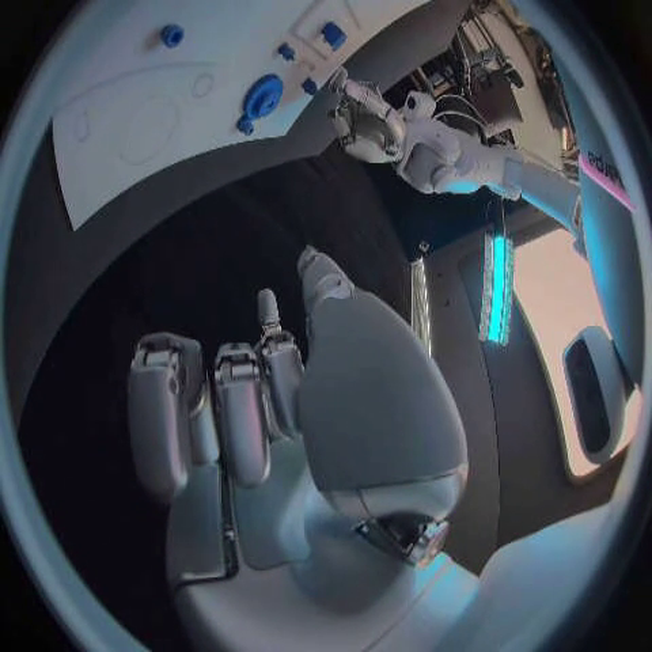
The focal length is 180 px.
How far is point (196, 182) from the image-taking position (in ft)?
0.748

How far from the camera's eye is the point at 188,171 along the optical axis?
0.627ft
